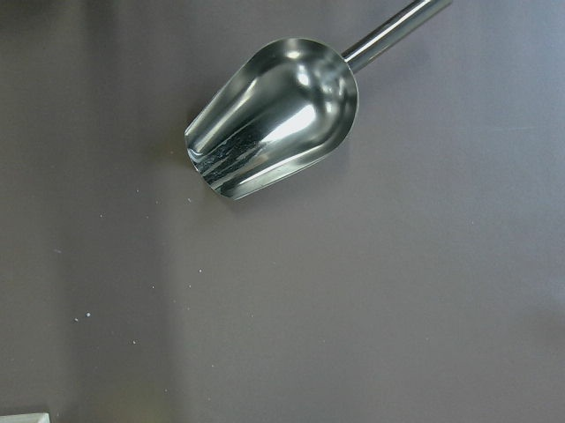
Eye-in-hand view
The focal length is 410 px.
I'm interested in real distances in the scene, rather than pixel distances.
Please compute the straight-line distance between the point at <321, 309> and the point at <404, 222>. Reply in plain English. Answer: Around 4.3 inches.
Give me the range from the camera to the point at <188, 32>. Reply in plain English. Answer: It's about 13.6 inches away.
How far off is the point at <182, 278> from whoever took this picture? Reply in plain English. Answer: Roughly 14.1 inches.
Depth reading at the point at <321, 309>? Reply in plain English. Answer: The point at <321, 309> sits about 14.7 inches away.
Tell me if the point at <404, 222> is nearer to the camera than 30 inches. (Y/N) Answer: Y
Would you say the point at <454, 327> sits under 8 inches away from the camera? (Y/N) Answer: N
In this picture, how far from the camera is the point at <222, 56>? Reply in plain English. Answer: Around 13.8 inches.
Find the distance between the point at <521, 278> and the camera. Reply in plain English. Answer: About 15.3 inches.
